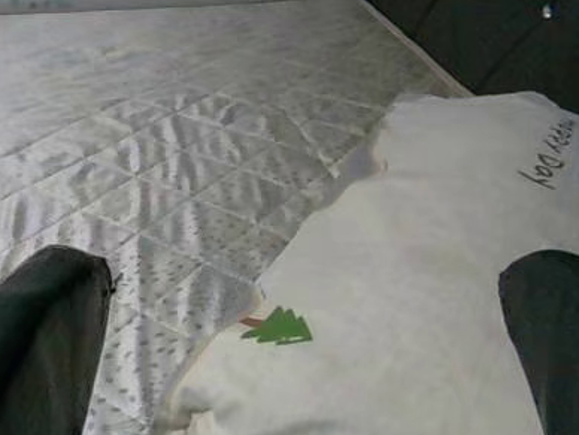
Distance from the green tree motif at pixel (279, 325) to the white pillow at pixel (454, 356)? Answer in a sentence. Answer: Taking depth into account, the white pillow at pixel (454, 356) and the green tree motif at pixel (279, 325) are 11.5 cm apart.
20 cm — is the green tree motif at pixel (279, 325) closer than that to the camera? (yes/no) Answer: no
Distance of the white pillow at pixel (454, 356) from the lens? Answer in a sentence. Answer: Along the camera's viewing axis, the white pillow at pixel (454, 356) is 37.7 cm out.
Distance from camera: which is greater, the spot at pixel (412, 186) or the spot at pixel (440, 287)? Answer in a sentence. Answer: Ranking the spot at pixel (412, 186) and the spot at pixel (440, 287) by depth, the farther comes out as the spot at pixel (412, 186).
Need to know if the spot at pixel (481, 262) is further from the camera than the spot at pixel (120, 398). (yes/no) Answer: no
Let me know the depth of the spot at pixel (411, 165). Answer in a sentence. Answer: Measured from the camera, the spot at pixel (411, 165) is 54.8 cm away.
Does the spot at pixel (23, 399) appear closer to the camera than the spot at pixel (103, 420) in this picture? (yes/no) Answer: yes
